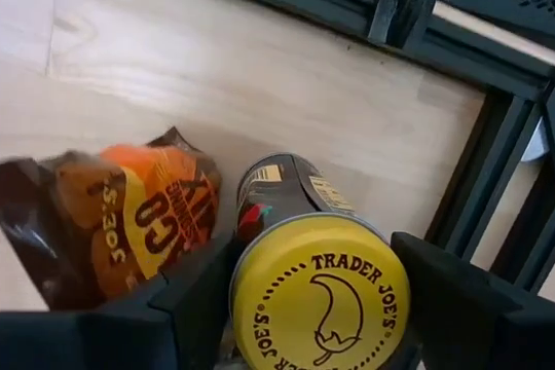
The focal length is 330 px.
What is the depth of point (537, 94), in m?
0.166
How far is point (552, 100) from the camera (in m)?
0.165
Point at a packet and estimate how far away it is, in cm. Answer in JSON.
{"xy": [103, 215], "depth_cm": 7.9}
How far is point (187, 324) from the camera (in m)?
0.063
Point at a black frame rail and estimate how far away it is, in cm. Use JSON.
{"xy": [538, 90], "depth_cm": 16.6}
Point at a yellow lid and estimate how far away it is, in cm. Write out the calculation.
Location: (320, 284)
Opposite edges: (232, 292), (408, 292)
Size in pixels = 408 - 232 = 176 px
Actual size ≈ 4.4 cm
Depth = focal length · actual size / size in pixels = 330 · 4.4 / 176 = 8.3 cm
